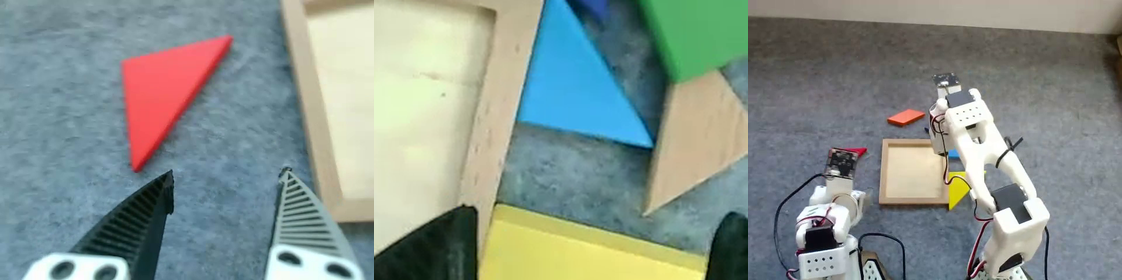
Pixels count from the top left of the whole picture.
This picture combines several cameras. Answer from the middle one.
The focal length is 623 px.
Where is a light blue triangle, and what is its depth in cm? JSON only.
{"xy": [567, 83], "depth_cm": 14.2}
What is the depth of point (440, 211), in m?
0.164
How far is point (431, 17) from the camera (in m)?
0.139
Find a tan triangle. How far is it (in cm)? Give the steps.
Position in the image: (700, 137)
Edges: (664, 105), (707, 179)
Size in the image = sqrt((707 - 664)^2 + (179 - 105)^2) = 86 px
True size ≈ 2.1 cm
Distance = focal length * true size / size in the image = 623 * 2.1 / 86 = 15.2 cm
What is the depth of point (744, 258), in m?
0.107
